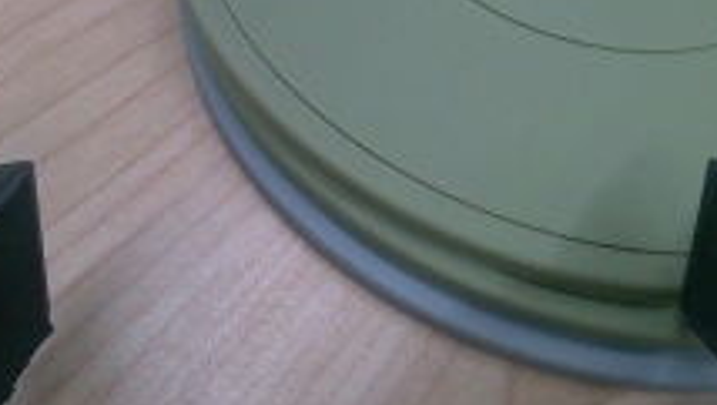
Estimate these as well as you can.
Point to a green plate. (577, 1)
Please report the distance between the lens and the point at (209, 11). around 4.1 inches
